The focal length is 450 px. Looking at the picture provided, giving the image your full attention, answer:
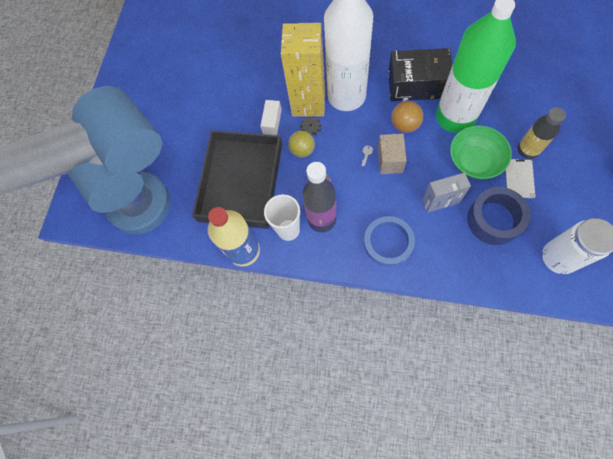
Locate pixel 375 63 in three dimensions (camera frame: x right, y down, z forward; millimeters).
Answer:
(162, -391, 1049)

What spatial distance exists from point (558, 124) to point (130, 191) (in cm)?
80.2

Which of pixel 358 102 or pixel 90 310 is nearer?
pixel 358 102

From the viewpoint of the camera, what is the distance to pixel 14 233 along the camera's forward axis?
1947mm

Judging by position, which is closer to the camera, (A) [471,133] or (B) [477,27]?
(B) [477,27]

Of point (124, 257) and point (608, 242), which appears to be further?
point (124, 257)

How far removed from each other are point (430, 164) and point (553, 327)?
3.566 feet

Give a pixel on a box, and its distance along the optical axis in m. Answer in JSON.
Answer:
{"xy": [418, 73], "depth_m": 0.949}

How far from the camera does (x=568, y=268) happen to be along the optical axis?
820 millimetres

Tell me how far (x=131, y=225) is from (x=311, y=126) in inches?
17.27

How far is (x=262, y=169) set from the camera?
3.214 ft

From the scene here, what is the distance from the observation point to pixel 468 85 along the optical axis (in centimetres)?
82.6

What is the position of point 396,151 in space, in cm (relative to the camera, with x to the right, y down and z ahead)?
(18.3, -16.0, 91.1)

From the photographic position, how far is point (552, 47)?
3.372 feet

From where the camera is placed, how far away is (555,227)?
2.936 feet

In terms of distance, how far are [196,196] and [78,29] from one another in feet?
6.239

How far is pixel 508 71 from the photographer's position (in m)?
1.016

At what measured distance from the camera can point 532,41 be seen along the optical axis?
103.7 cm
